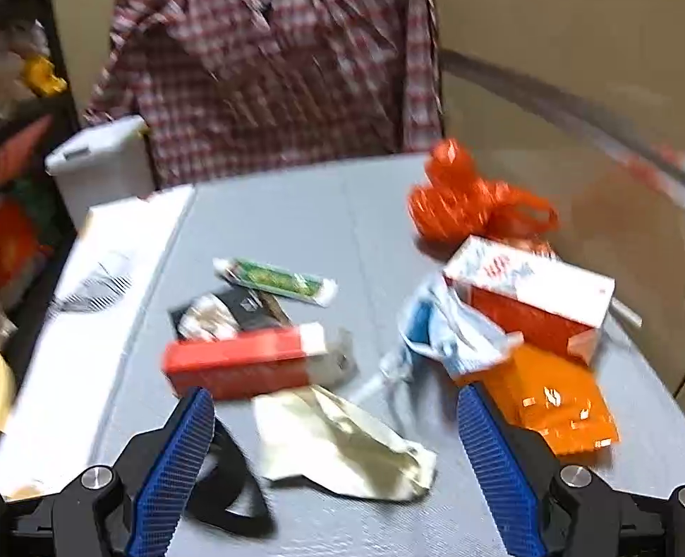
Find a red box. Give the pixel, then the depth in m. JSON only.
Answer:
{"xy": [240, 362], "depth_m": 0.258}

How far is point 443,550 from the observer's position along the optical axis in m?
0.180

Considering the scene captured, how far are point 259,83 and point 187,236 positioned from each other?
0.610 meters

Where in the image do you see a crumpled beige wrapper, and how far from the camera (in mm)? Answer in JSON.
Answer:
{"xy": [342, 447], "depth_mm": 217}

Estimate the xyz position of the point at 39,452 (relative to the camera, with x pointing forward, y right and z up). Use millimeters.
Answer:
(232, -212, -122)

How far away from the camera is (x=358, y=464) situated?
21.0 cm

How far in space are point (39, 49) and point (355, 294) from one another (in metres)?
1.043

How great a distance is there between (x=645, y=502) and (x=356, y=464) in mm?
164

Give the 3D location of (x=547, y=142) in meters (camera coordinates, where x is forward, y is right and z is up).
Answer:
(0.389, 0.206, 0.137)

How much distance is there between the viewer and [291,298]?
0.354 meters

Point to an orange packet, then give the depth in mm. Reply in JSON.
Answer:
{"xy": [554, 404], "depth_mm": 226}

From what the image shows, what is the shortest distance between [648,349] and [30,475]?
461 millimetres

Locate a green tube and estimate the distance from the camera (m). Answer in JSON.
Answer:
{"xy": [275, 277], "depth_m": 0.372}

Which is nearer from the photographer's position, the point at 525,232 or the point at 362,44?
the point at 525,232

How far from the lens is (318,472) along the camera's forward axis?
0.212 metres

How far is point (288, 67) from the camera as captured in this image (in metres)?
0.854

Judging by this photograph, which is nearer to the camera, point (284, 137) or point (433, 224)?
point (433, 224)

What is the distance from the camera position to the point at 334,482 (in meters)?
0.208

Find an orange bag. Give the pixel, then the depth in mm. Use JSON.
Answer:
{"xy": [469, 207], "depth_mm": 357}

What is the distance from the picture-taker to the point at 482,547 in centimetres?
17.8

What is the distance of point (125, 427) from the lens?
0.253m

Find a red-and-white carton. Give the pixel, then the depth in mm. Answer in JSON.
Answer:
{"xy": [536, 291], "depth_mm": 272}
